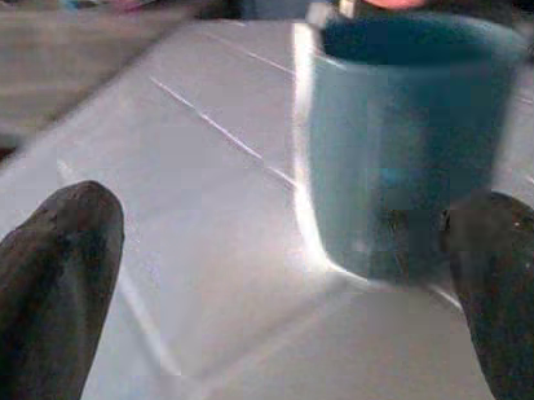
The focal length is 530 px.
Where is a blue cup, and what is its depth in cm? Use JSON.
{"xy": [402, 97], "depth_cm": 15.8}
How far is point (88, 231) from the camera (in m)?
0.081
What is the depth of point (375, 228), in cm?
18.2
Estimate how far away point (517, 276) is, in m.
0.076
